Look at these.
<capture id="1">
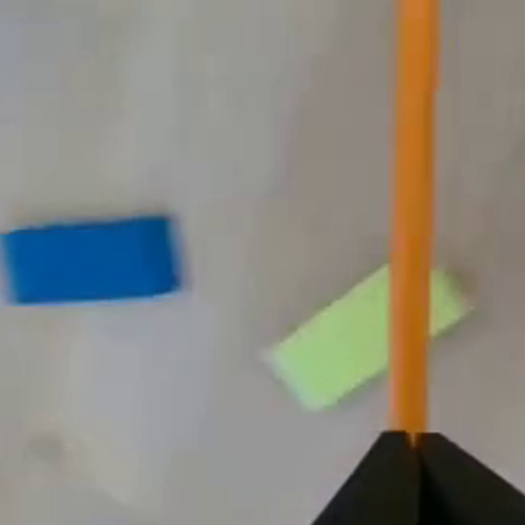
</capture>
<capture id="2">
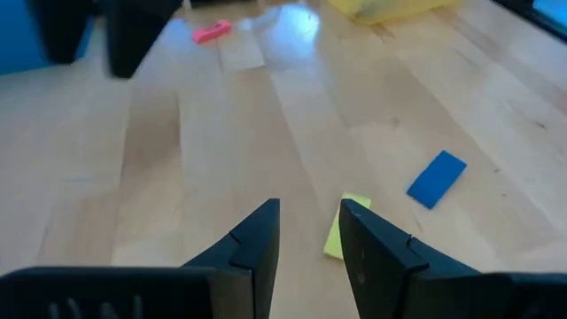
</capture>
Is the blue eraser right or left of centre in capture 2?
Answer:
right
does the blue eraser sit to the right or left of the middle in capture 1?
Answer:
left
